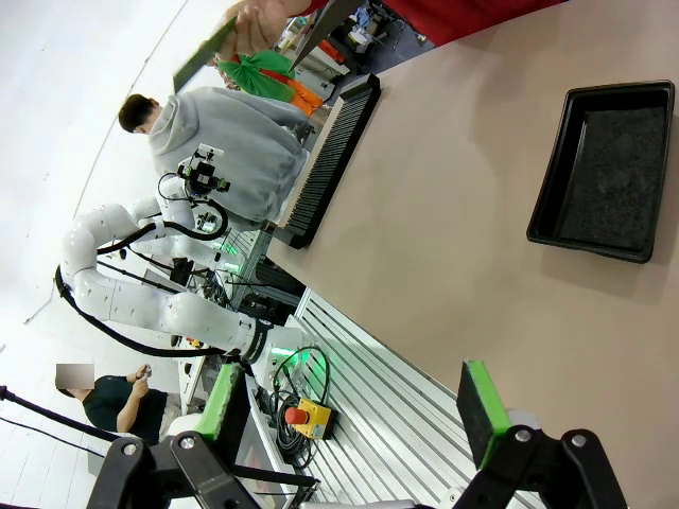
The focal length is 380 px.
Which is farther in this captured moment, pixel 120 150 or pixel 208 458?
pixel 120 150

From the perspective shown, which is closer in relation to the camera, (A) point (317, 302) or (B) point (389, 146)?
(B) point (389, 146)

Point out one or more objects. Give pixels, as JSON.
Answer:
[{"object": "PCB", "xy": [204, 54]}]

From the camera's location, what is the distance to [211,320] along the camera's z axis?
0.940 m

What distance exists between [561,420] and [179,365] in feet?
8.512

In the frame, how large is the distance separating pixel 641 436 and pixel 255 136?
5.343ft

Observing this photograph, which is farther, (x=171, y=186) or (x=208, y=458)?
(x=171, y=186)

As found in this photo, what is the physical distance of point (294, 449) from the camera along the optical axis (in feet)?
2.897

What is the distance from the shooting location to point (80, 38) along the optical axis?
3.590 m

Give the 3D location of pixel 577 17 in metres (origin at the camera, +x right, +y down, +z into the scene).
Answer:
(0.343, -0.354, 0.390)

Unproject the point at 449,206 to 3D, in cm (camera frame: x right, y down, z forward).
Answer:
(15.4, -7.9, 52.0)

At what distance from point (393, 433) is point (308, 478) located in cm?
21.7

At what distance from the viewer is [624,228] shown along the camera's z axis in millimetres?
269

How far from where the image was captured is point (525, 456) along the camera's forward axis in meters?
0.082

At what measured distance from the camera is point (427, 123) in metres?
0.657

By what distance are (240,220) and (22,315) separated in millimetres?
4213

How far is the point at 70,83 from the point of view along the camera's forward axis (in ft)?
12.270

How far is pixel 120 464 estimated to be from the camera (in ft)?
0.263
